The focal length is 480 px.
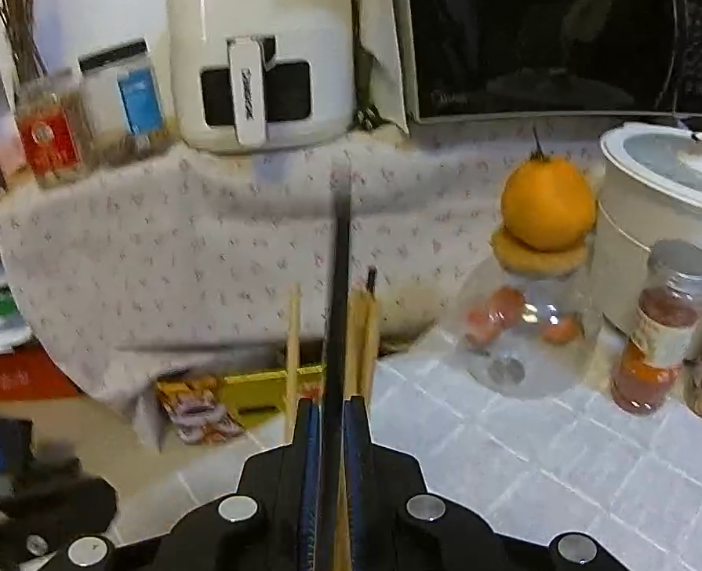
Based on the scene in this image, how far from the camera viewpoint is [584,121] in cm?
55.7

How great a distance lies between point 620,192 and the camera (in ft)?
1.282

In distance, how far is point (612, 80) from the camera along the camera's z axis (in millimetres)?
489

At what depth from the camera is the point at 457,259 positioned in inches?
25.14

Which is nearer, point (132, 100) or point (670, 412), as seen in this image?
point (670, 412)

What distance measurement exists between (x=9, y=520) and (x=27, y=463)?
652 millimetres

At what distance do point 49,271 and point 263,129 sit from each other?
0.370 meters

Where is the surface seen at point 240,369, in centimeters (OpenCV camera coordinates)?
(-15.5, 11.8, 66.0)

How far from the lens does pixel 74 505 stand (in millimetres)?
106

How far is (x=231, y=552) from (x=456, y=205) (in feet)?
1.921

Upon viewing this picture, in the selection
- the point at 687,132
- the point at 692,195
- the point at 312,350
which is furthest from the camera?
the point at 312,350

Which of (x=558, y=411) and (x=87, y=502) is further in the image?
(x=558, y=411)

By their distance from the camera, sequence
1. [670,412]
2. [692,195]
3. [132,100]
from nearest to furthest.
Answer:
1. [692,195]
2. [670,412]
3. [132,100]

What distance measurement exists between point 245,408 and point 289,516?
617mm

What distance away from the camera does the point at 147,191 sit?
556mm

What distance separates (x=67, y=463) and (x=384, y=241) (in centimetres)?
60.2

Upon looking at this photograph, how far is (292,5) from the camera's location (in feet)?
1.559

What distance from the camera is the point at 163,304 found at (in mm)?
623

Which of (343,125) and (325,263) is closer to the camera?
(343,125)

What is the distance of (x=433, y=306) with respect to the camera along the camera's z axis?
648mm

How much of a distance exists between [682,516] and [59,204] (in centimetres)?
74.9

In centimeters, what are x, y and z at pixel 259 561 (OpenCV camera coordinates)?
(-1.5, 4.5, 6.9)

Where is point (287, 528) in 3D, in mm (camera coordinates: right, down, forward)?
(-11, 42, 75)
